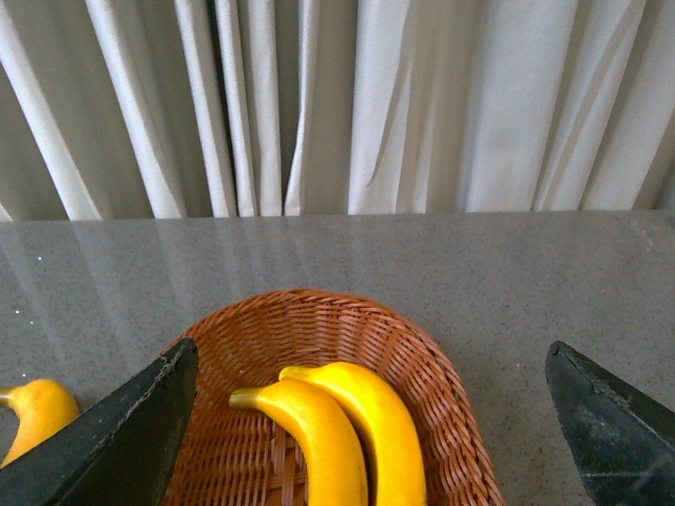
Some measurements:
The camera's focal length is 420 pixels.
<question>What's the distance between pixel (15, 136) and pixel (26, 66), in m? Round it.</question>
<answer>0.12 m</answer>
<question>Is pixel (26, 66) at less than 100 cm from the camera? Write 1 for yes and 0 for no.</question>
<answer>1</answer>
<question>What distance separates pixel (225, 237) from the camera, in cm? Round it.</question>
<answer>61 cm</answer>
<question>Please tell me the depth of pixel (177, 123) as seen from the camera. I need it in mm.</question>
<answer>614 mm</answer>
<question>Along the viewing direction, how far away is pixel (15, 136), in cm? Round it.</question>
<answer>60 cm</answer>
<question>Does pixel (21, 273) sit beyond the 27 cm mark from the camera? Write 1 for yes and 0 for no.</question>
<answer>1</answer>
